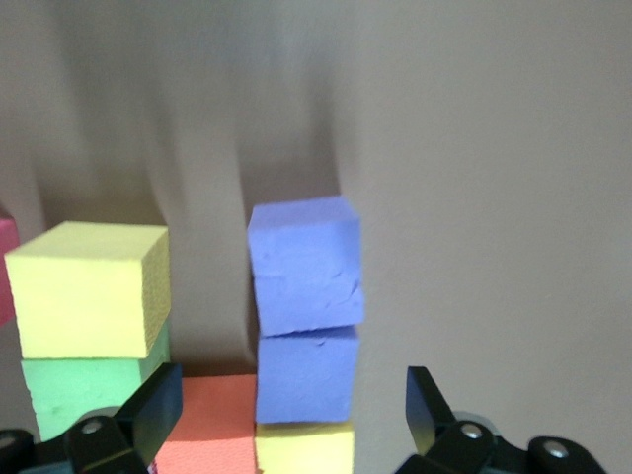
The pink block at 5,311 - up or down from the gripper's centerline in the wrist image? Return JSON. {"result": "up"}
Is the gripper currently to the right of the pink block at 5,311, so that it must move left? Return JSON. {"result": true}
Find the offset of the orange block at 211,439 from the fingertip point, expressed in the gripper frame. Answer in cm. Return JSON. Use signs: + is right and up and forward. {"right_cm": -5.6, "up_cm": -6.5, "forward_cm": 6.3}
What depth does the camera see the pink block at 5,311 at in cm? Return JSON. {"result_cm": 23.1}
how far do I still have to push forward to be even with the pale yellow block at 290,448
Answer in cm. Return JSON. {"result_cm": 7.0}
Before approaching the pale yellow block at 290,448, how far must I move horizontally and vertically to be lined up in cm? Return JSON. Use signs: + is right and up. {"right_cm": -0.8, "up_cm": -7.6}
